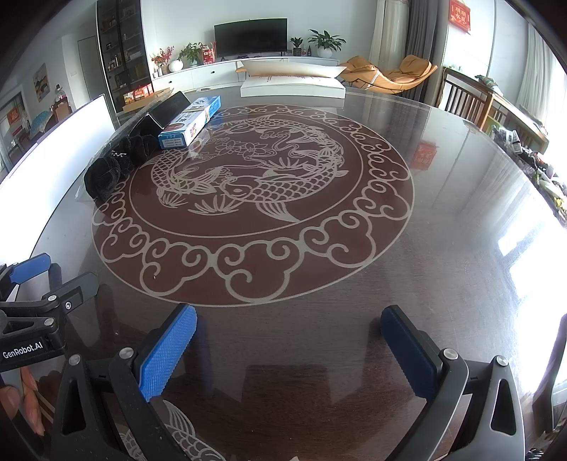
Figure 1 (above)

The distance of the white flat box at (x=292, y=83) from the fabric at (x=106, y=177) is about 14.1 in.
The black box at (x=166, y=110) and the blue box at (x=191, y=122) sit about 2.0 in from each other.
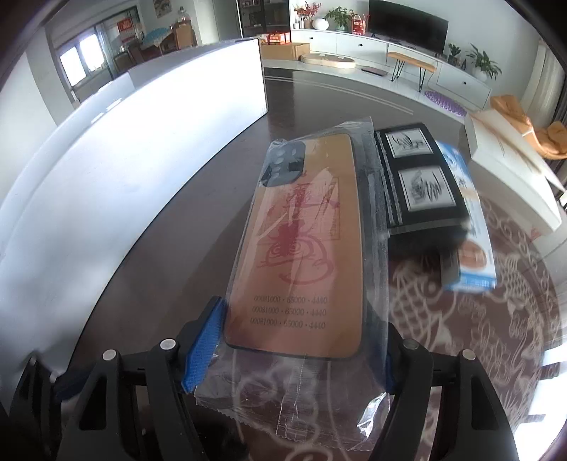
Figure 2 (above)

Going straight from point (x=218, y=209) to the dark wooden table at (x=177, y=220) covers 1.4 in.
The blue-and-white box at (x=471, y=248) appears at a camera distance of 4.2 in.
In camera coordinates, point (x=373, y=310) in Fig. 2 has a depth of 3.3 in.
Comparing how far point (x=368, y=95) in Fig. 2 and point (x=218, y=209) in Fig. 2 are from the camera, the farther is point (x=368, y=95) in Fig. 2.
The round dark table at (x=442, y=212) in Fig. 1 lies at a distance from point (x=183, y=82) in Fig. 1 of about 123.3 in.
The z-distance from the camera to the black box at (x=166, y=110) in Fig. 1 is 8.8 in.
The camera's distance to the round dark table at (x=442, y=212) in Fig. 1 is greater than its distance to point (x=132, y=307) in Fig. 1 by 2.1 in.
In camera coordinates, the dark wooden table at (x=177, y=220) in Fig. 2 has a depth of 6.3 in.
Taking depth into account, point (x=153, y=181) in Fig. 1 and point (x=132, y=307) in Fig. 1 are 5.4 in apart.
